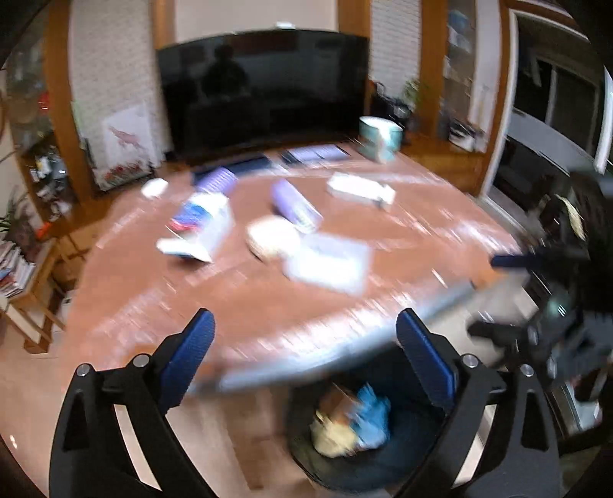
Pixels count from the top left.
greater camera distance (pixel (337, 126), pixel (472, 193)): Pixel (472, 193).
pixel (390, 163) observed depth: 474 millimetres.
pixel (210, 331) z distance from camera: 106 millimetres.
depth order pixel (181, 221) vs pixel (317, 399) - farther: Pixel (317, 399).
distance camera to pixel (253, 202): 356 millimetres.
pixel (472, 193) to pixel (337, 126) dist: 1782 millimetres.
